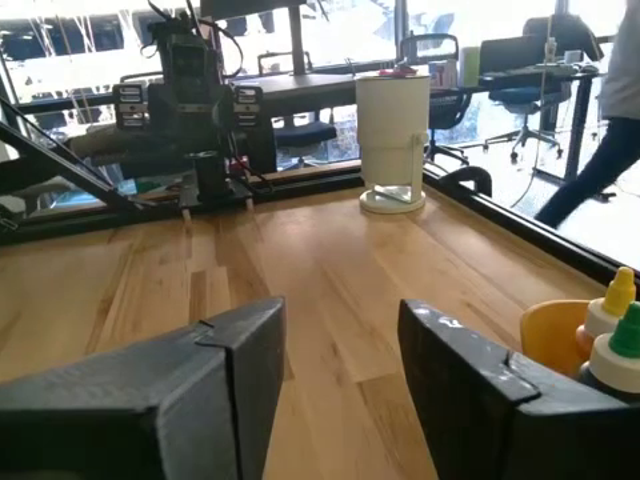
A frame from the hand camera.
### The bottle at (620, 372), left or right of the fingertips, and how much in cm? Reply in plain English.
It comes to 12.7 centimetres right.

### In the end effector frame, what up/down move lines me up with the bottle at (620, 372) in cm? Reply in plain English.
It's 6.5 centimetres down.

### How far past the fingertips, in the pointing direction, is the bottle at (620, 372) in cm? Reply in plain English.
6.1 centimetres ahead.

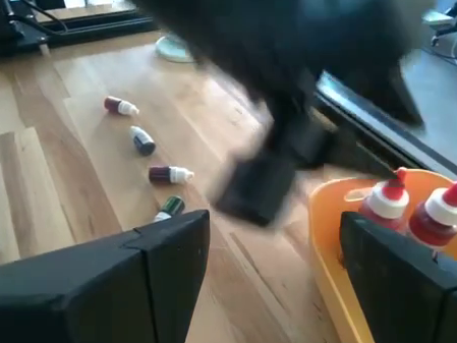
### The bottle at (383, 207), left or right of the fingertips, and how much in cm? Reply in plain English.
It comes to 9.2 centimetres right.

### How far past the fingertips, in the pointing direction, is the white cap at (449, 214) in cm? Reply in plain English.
12.5 centimetres ahead.

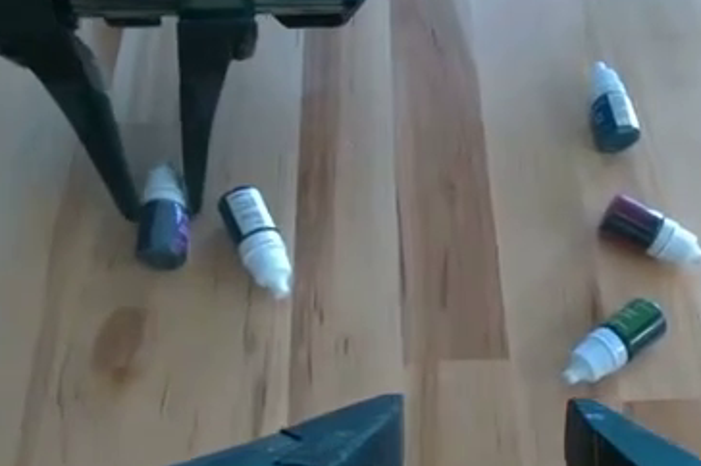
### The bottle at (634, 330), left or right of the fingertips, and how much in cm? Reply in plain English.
It comes to 6.9 centimetres right.

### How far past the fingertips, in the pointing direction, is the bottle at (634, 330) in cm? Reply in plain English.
13.6 centimetres ahead.

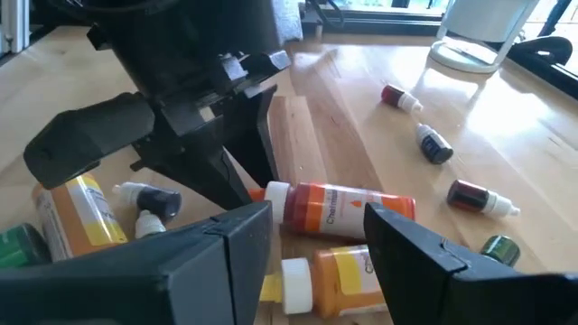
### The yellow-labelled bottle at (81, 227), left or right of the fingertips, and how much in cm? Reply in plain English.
It comes to 12.5 centimetres left.

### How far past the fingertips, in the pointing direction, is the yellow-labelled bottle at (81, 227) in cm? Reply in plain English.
3.8 centimetres ahead.

